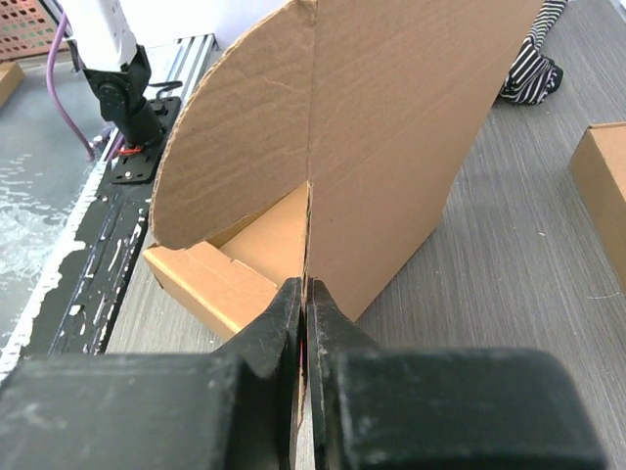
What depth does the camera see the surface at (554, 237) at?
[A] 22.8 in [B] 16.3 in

B

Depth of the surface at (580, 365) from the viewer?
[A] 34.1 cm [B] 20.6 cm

A

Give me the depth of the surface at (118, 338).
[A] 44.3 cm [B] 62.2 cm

A

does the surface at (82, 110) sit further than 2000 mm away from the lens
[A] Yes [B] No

B

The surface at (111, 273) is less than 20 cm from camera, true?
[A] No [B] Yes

A

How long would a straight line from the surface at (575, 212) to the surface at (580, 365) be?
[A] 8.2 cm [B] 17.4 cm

B

